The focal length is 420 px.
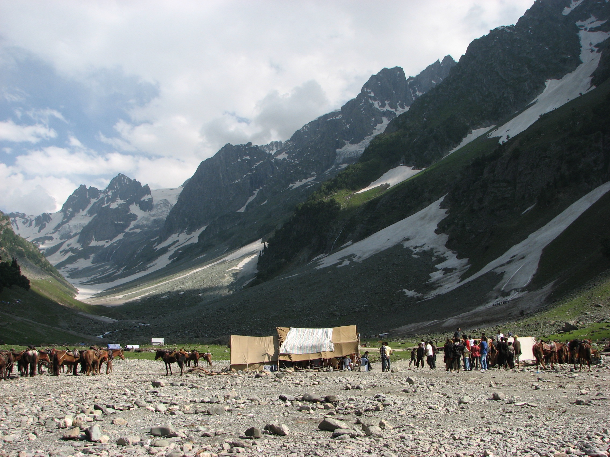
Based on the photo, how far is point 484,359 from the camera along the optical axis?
27750mm

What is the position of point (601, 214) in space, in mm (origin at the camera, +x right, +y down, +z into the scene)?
(43112, -2014, 61156)

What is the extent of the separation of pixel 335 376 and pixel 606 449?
18383mm

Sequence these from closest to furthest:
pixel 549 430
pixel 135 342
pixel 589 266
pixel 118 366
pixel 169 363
pixel 549 430, pixel 169 363, pixel 118 366, pixel 589 266, pixel 135 342

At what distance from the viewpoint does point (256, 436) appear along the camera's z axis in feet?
36.5

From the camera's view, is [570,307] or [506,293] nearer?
[570,307]

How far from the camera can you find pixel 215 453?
9859 millimetres

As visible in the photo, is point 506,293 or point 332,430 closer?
point 332,430

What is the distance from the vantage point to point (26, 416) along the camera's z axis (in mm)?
14062

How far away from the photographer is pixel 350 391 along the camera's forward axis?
1941 centimetres

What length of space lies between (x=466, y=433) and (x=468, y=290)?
56757mm

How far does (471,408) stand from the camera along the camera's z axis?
14.7 meters

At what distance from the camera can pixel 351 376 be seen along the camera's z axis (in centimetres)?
2661

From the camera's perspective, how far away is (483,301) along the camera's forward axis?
190ft

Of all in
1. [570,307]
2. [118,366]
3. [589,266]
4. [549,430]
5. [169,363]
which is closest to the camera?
[549,430]

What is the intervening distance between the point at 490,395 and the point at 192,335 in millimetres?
67359

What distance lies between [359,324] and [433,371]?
39.7 m

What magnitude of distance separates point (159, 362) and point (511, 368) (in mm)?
30033

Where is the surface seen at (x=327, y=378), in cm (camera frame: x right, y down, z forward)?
(137, 916, 2570)

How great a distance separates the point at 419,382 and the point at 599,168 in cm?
7387

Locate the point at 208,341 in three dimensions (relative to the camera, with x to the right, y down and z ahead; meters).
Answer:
(-14.94, 17.61, 65.19)

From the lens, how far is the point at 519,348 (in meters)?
28.1
